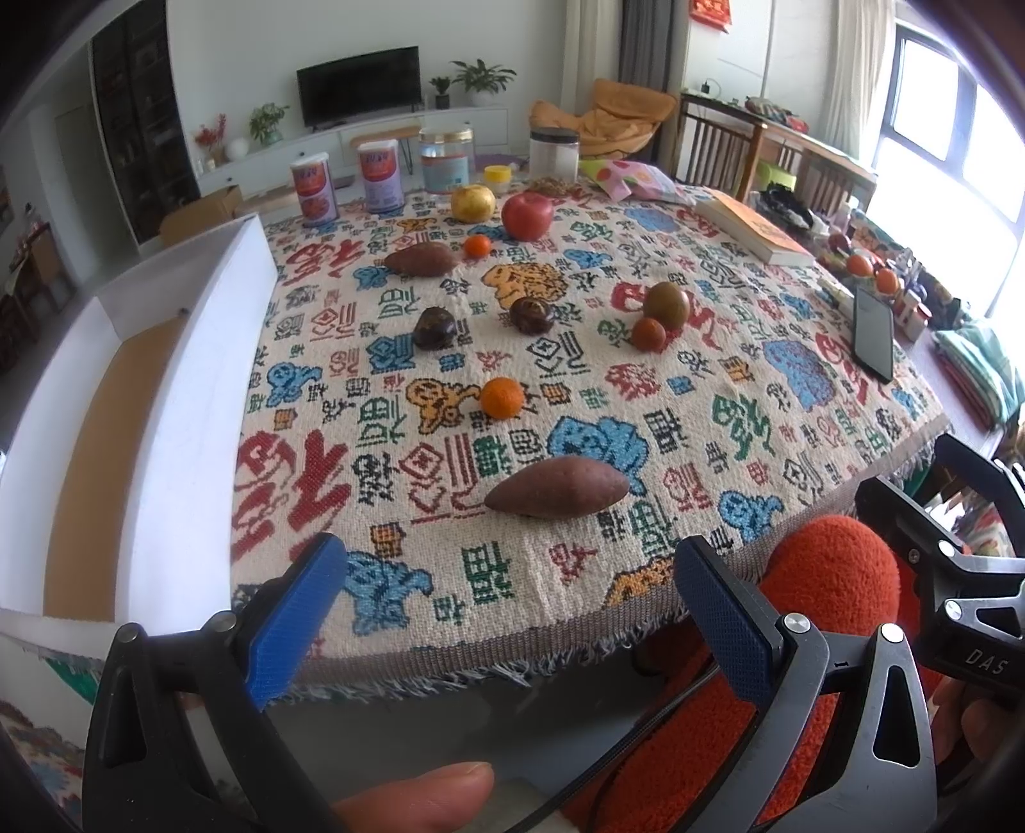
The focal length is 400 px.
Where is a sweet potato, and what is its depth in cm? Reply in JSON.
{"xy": [557, 488], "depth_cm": 22.8}
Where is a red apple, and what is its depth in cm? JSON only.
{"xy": [527, 216], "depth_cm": 44.6}
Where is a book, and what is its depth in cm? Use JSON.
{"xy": [756, 229], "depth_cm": 49.7}
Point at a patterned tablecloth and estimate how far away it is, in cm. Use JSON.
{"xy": [737, 410], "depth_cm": 30.8}
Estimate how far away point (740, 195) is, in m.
1.576
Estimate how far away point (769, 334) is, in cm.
38.0
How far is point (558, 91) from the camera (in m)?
2.165
